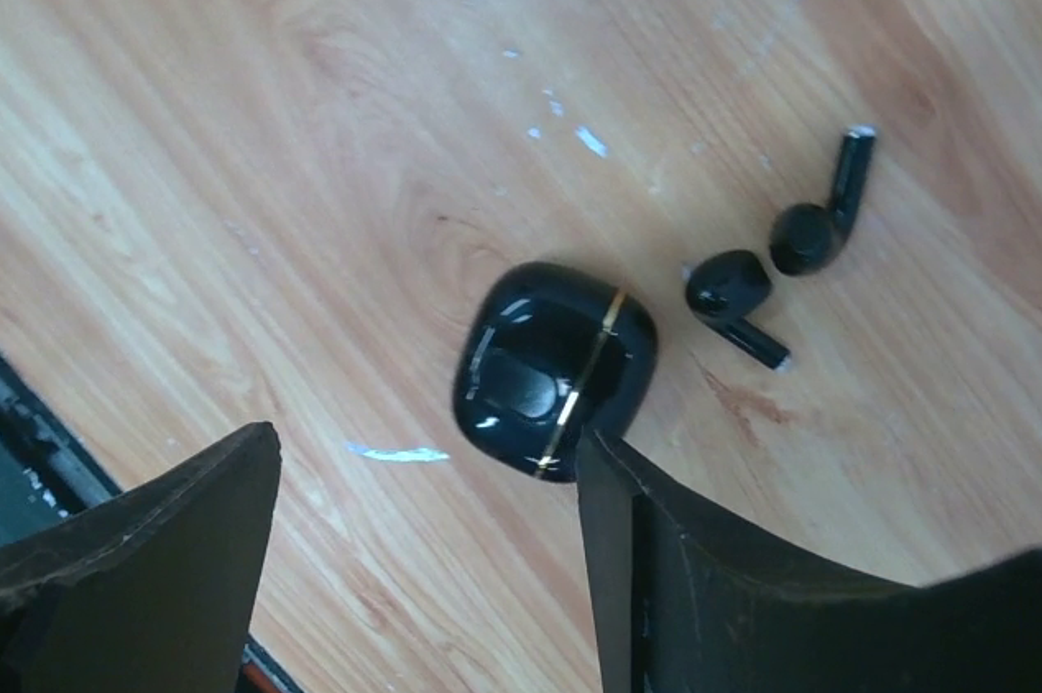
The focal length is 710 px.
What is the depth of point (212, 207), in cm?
20.3
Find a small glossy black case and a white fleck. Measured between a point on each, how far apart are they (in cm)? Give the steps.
Small glossy black case: pixel (557, 360), depth ≈ 16.2 cm
White fleck: pixel (403, 457), depth ≈ 21.5 cm
Offset across the image ≈ 4.9 cm
Depth offset = 21.5 − 16.2 = 5.3 cm
Total distance = √(offset across the image² + depth offset²) = √(4.9² + 5.3²) = 7.2 cm
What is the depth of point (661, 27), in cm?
14.8
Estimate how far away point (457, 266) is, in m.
0.185
